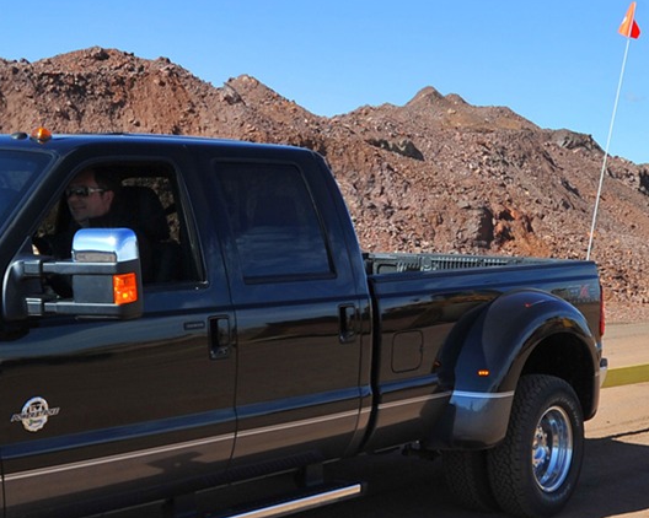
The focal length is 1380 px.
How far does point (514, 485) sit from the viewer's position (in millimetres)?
7277

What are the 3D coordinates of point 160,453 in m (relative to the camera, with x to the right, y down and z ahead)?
(-0.63, 0.75, 5.28)

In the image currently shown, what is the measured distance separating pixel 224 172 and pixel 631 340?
41.2 feet

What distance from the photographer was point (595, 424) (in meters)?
10.7

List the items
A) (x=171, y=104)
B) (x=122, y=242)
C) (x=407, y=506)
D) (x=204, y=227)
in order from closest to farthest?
1. (x=122, y=242)
2. (x=204, y=227)
3. (x=407, y=506)
4. (x=171, y=104)

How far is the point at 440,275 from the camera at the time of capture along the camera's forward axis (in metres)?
6.88

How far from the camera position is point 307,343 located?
5.96m

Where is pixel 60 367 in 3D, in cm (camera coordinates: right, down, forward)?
(-94, 39, 487)

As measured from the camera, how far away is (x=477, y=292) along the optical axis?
713 centimetres

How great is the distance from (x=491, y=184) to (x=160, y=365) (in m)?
30.3

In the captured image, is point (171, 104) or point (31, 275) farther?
point (171, 104)

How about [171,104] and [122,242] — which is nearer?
[122,242]

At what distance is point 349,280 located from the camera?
6.30 metres

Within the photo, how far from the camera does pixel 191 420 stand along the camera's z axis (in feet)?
17.7

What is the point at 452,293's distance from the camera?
6.95 metres

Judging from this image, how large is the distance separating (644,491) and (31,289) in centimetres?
470

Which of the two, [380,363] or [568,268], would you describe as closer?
[380,363]

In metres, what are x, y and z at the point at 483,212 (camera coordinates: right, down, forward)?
(3.46, -1.01, 30.48)

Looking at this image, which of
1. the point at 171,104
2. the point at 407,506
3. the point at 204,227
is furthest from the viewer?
the point at 171,104

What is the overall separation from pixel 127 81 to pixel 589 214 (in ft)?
47.2

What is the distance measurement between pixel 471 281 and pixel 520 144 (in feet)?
128

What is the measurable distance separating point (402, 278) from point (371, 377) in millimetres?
533

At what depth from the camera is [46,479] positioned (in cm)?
485
